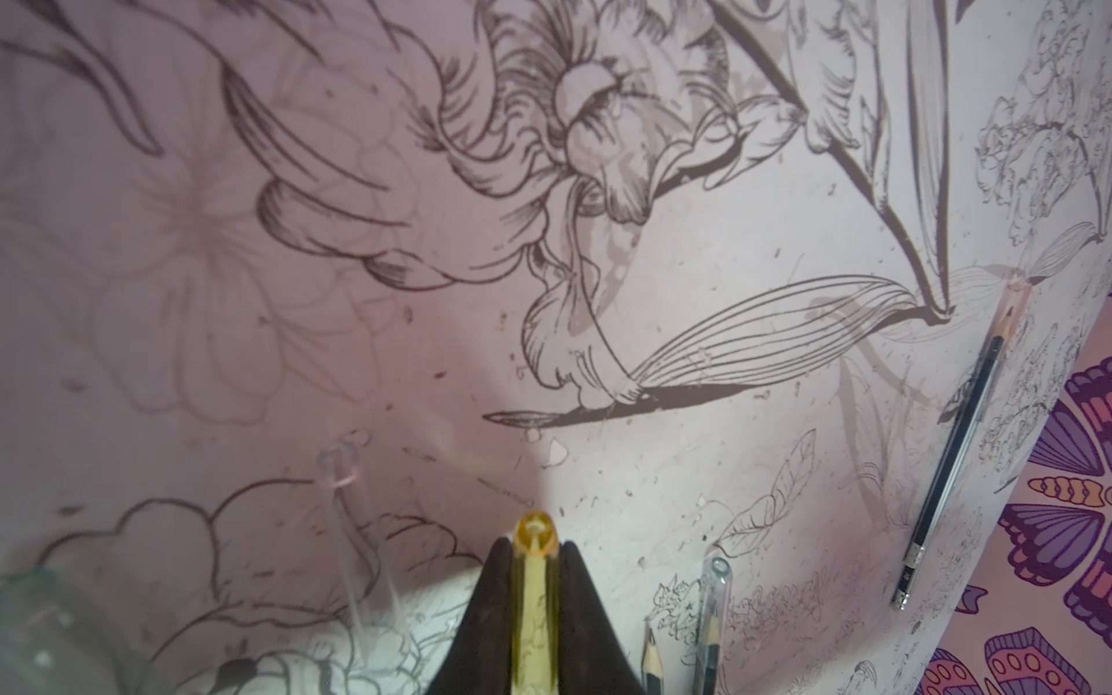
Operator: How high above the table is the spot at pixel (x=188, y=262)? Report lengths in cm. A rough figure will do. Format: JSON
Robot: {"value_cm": 0}
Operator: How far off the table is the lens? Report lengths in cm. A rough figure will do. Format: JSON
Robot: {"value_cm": 7}
